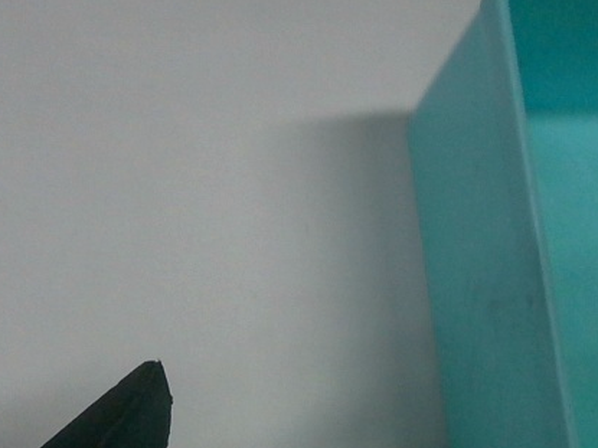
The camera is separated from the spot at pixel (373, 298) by 0.250 meters.
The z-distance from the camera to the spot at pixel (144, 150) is 0.252 meters.
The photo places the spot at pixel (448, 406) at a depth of 0.234 meters.
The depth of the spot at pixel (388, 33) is 0.283 meters.
